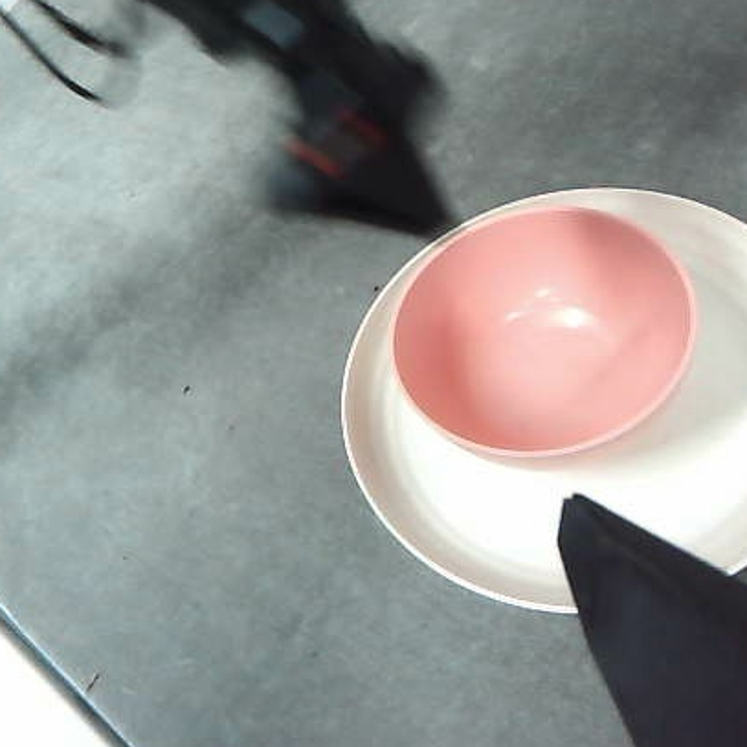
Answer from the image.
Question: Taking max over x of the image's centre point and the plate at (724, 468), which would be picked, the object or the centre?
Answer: the object

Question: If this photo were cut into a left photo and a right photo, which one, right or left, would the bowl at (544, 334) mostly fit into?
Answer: right

